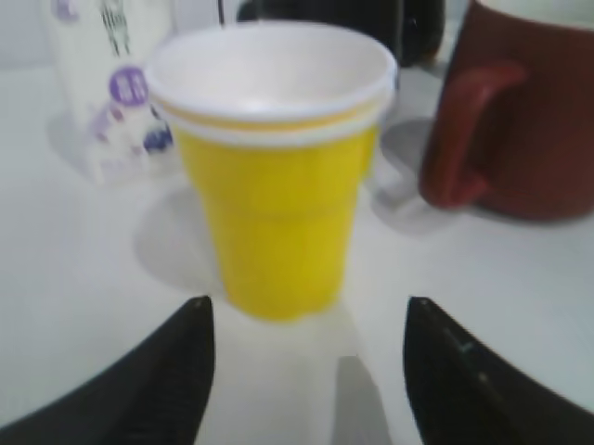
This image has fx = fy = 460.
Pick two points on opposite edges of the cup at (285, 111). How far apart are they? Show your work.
True span: about 9.1 cm
Edge pixels: (252, 24), (344, 262)
Apparent span = sqrt((344 - 252)^2 + (262 - 24)^2) = 255 px
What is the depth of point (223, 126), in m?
0.108
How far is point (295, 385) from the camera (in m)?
0.141
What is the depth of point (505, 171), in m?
0.191
